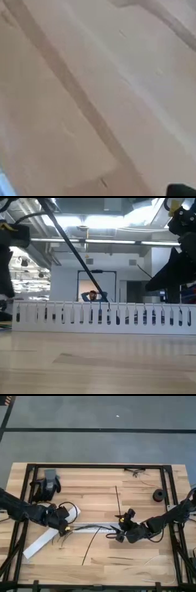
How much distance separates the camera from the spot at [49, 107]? Around 24.2 cm
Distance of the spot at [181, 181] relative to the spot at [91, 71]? Around 9.5 cm
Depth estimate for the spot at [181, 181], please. Around 22.7 cm
